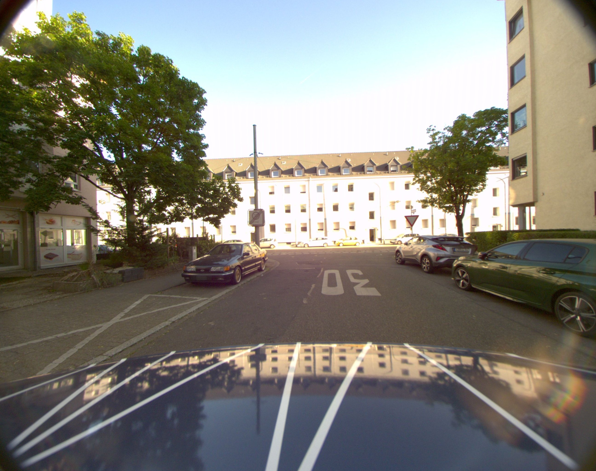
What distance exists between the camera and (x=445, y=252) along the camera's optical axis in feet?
25.4

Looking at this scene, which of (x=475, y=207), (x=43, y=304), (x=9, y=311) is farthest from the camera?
(x=475, y=207)

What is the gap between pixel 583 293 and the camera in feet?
9.98

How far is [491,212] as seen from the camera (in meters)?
32.8

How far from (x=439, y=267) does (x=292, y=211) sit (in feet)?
89.7

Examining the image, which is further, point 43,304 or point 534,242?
point 534,242

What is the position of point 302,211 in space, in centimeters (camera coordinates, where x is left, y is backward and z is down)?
(-52, -3412, -430)

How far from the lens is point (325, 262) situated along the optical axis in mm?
12791

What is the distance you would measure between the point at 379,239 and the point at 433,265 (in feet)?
88.4

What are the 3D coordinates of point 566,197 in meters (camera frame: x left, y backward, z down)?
(-12.51, -9.77, -1.86)

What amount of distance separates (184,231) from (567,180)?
4003cm

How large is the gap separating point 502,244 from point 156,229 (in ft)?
51.1

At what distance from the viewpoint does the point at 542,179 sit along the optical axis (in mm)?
10865

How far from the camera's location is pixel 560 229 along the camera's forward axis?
10.1 m

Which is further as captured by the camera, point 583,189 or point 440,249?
point 583,189

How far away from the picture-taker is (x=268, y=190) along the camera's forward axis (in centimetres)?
3388

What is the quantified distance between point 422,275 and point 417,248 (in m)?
1.20

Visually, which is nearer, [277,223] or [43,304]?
[43,304]

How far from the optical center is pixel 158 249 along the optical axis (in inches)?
327

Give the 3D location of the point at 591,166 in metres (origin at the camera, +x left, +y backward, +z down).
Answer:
(-12.33, -8.84, -3.01)

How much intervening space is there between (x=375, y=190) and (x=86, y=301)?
34.2m

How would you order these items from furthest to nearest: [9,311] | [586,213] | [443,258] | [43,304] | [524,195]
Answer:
[524,195] → [586,213] → [443,258] → [43,304] → [9,311]

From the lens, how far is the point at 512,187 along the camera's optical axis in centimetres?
1241
